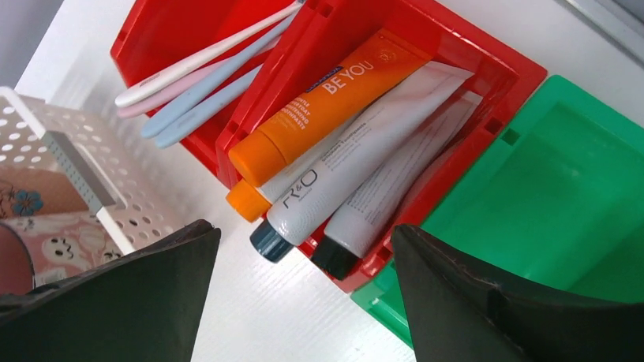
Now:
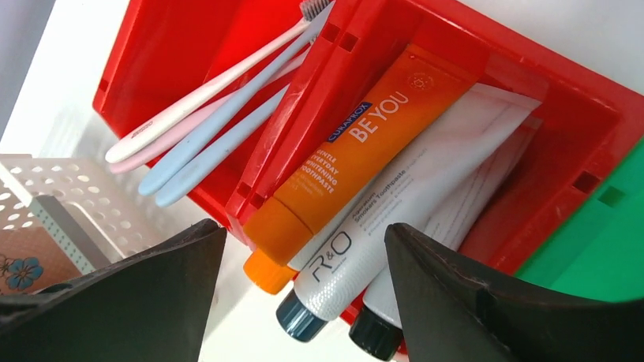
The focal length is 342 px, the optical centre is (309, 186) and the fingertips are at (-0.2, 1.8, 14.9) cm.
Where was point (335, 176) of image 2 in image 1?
[307, 116]
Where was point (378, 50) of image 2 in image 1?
[351, 23]
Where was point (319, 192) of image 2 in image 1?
[293, 127]
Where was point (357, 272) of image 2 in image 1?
[321, 203]
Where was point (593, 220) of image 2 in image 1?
[497, 154]
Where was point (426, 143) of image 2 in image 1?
[384, 103]
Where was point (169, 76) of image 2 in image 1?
[177, 38]
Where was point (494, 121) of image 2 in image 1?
[437, 87]
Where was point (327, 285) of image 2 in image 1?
[295, 212]
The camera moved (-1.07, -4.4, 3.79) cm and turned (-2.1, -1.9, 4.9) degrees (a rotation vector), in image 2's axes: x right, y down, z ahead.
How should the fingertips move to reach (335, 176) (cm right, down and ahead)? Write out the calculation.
Match in image 1: (307, 116)
Lens distortion: small
With the camera's turn undone = (307, 116) rotated by (2.1, 1.9, -4.9) degrees = (312, 103)
Shift in y = 103 − 176 = -73 px
Pixels from centre = 103 − 186 = -83 px
Depth = (focal length × move down − pixels from centre × move ahead) / shift = (342 × (-4.4) − (-83) × 3.79) / (-73) = (-1504.8 − (-314.57)) / (-73) = -1190.23 / (-73) = 16.3 cm
Right of the camera = (x − centre x) × depth / focal length = (335 − 309) × 16.3 / 342 = 1.2 cm
Down from the camera = (y − centre y) × depth / focal length = (176 − 186) × 16.3 / 342 = -0.5 cm
From the fingertips = (right, down, depth) − fingertips = (1.2, -0.5, 16.3) − (-0.2, 1.8, 14.9) = (1.4, -2.3, 1.4) cm
Is that point where the fingertips would close? no
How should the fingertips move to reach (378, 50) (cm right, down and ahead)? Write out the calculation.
Match in image 1: (351, 23)
Lens distortion: small
With the camera's turn undone = (351, 23) rotated by (2.1, 1.9, -4.9) degrees = (348, 3)
Shift in y = 3 − 50 = -47 px
Pixels from centre = 3 − 186 = -183 px
Depth = (focal length × move down − pixels from centre × move ahead) / shift = (342 × (-4.4) − (-183) × 3.79) / (-47) = (-1504.8 − (-693.57)) / (-47) = -811.23 / (-47) = 17.3 cm
Right of the camera = (x − centre x) × depth / focal length = (378 − 309) × 17.3 / 342 = 3.5 cm
Down from the camera = (y − centre y) × depth / focal length = (50 − 186) × 17.3 / 342 = -6.9 cm
From the fingertips = (right, down, depth) − fingertips = (3.5, -6.9, 17.3) − (-0.2, 1.8, 14.9) = (3.7, -8.7, 2.4) cm
Is that point where the fingertips would close? no
